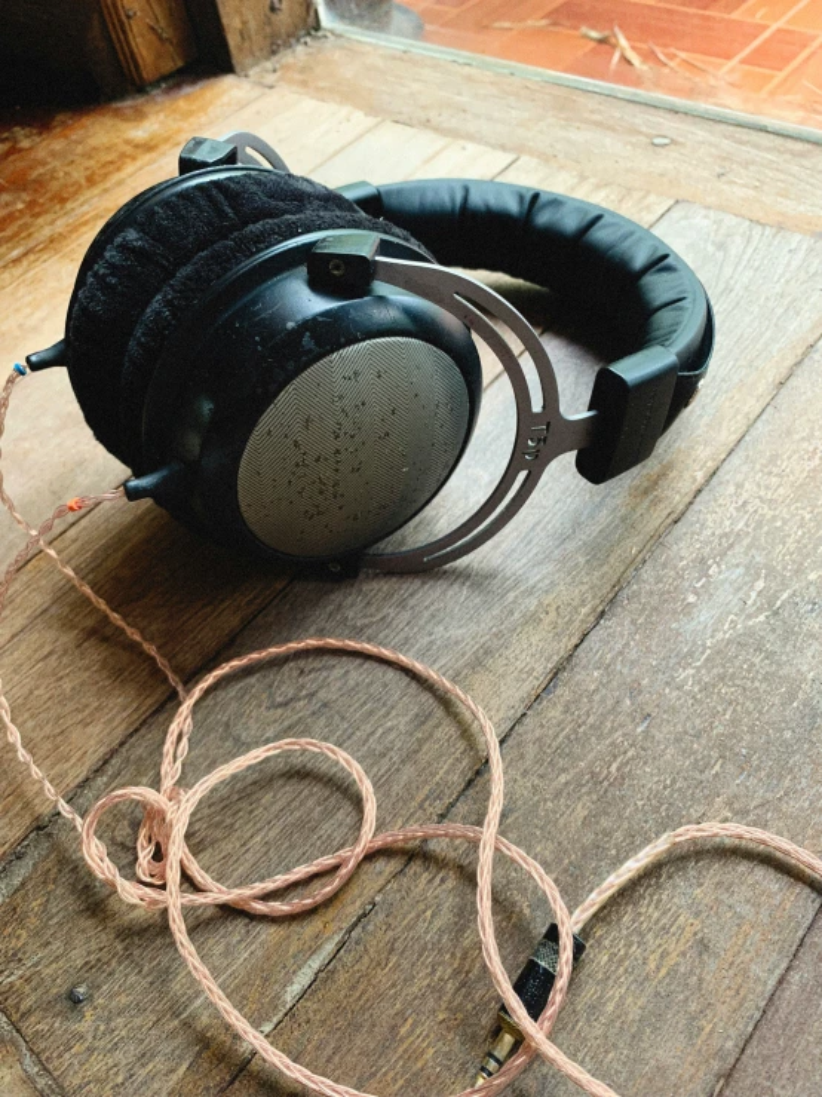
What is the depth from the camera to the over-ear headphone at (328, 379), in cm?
24.9
